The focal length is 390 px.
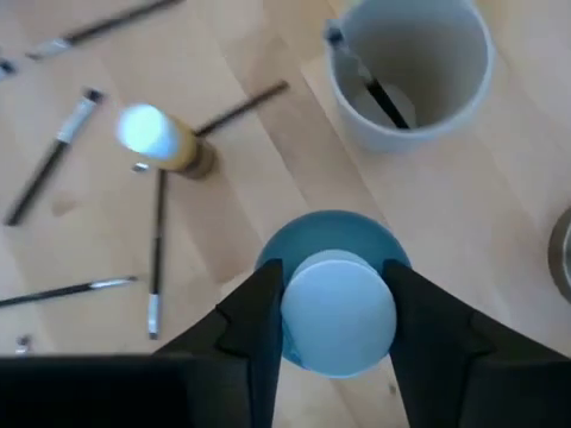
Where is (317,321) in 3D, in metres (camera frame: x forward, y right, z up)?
(0.087, 0.007, -0.024)

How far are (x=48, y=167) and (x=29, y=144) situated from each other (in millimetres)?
27

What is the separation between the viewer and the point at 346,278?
0.09 metres

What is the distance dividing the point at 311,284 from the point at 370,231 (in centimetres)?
3.5

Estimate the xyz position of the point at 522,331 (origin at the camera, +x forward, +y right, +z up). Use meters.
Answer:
(0.277, 0.175, -0.086)

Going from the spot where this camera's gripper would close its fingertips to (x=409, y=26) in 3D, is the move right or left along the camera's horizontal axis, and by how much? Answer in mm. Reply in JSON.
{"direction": "right", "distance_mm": 57}

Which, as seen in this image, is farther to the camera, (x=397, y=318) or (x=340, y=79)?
(x=340, y=79)

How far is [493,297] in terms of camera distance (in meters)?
0.28

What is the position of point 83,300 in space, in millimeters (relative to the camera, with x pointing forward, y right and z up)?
(315, -162, -69)

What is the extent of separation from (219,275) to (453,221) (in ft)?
0.60

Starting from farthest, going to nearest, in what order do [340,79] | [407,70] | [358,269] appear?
[407,70] → [340,79] → [358,269]

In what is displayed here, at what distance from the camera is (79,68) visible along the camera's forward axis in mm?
327

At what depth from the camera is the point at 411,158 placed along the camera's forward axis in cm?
29.2

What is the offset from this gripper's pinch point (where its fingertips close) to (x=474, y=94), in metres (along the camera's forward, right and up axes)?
(0.077, 0.079, 0.077)

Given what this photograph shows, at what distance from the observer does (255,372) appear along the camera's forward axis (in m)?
0.07

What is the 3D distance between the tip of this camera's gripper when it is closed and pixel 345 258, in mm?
22

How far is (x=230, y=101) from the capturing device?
311 mm

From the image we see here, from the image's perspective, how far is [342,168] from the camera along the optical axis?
0.978ft

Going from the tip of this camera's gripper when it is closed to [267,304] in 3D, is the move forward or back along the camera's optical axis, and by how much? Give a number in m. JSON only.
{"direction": "back", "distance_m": 0.033}

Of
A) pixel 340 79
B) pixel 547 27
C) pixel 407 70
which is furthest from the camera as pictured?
pixel 547 27

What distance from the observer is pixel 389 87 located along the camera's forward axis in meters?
0.29

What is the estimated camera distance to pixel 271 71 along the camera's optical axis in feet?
1.01

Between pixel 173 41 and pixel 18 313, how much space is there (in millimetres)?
256

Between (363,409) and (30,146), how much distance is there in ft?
1.12

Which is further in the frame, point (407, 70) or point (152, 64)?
point (152, 64)

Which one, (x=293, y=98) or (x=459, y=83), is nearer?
(x=459, y=83)
